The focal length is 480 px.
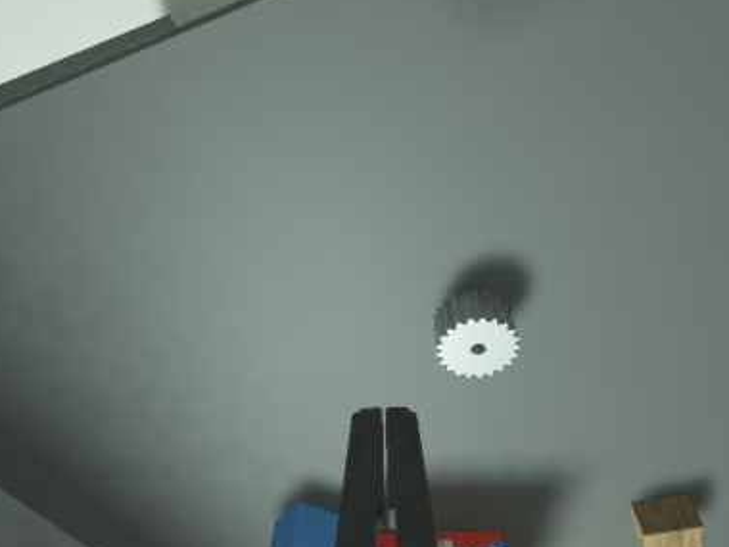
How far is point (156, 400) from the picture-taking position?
0.926ft

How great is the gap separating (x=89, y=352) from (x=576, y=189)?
0.828ft

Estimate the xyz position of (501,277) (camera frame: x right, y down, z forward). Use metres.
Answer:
(0.064, 0.001, 0.221)

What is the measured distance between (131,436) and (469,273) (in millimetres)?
230

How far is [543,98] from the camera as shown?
0.560ft

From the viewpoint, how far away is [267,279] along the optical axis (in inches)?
8.92

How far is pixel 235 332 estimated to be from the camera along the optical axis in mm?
248

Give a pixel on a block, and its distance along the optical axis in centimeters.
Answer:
[668, 526], 31.3 centimeters

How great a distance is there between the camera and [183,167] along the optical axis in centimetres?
19.4

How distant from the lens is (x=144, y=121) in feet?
0.600

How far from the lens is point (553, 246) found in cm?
20.9

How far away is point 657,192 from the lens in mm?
191

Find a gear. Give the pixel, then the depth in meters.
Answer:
(470, 327), 0.213 meters

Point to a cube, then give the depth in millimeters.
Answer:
(302, 546), 325 millimeters

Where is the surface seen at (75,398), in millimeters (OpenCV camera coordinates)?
(-163, 70, 284)

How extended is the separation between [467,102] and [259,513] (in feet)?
1.039
